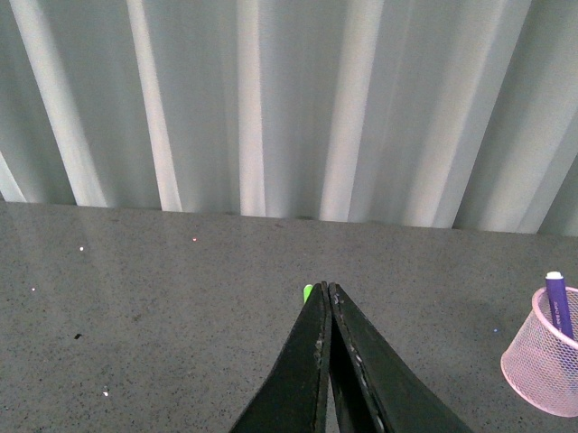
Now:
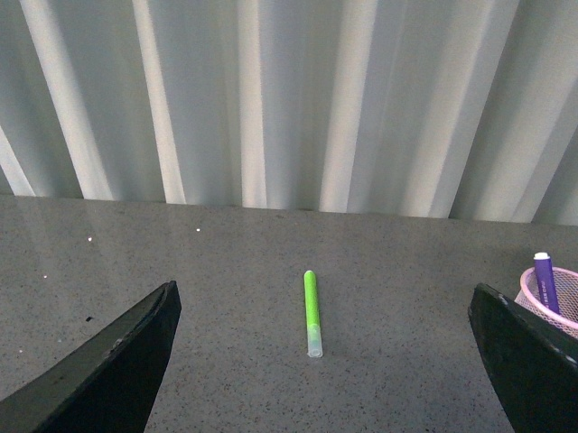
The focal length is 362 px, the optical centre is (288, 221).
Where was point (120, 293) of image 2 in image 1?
[111, 308]
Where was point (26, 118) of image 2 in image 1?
[17, 122]
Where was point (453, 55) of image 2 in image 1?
[460, 61]
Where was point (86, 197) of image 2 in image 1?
[78, 203]
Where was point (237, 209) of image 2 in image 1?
[234, 218]
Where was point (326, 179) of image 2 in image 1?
[327, 187]
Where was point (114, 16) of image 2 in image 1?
[108, 18]
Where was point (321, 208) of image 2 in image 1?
[322, 217]
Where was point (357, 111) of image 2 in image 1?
[359, 118]
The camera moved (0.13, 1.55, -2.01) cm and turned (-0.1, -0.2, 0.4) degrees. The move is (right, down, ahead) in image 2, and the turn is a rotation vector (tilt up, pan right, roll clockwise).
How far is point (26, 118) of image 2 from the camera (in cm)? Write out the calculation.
Match in image 1: (17, 122)
Lens distortion: small
Without the rotation = (17, 122) rotated by (0.1, 0.2, -0.4) degrees = (18, 123)
Parallax in x = 18 - 26 = -8 px, too small to triangulate
Estimated depth: about 62.0 cm
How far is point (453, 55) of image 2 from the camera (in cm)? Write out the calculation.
Match in image 1: (460, 61)
Lens distortion: small
Without the rotation = (460, 61) rotated by (0.1, 0.2, -0.4) degrees = (461, 59)
Parallax in x = 461 - 453 = 8 px, too small to triangulate
Estimated depth: about 53.0 cm
